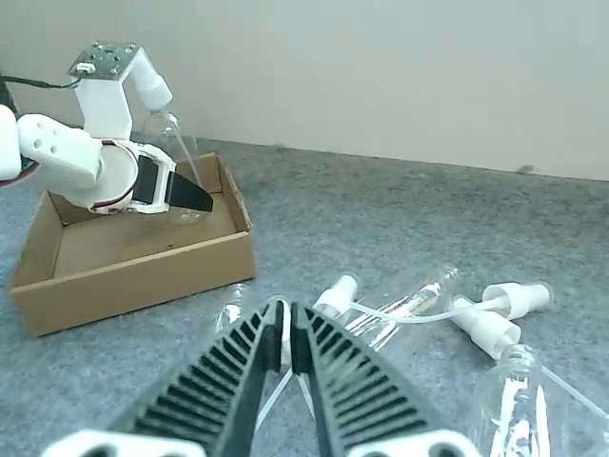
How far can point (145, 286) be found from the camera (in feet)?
0.962

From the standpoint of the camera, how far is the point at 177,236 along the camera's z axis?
0.378 m

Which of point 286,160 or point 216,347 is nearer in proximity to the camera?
point 216,347

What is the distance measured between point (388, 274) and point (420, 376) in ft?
0.293

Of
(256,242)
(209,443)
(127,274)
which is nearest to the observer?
(209,443)

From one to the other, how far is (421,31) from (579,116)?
0.161 metres

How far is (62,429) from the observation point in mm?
231

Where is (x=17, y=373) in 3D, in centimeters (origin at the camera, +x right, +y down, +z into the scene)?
(-18.4, 8.9, 26.5)

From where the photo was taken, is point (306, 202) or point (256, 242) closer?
point (256, 242)

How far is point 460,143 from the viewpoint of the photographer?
1.440 feet

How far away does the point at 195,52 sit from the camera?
19.65 inches

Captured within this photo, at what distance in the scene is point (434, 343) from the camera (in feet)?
0.862

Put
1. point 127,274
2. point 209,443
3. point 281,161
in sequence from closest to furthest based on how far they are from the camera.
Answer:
point 209,443 < point 127,274 < point 281,161

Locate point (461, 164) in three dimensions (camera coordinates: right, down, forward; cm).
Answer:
(15.3, -6.8, 45.1)

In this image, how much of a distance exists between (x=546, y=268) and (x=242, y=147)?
36.5 cm

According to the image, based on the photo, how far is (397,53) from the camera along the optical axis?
415mm

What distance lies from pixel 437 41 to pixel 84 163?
1.034 ft

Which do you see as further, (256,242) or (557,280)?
(256,242)

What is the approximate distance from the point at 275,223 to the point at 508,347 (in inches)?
8.63

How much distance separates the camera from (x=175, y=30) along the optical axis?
49.4cm

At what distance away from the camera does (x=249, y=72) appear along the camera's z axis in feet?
1.598

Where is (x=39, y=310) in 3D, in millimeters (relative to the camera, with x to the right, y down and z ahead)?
(-177, 52, 275)

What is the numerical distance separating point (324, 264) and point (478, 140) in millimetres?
217
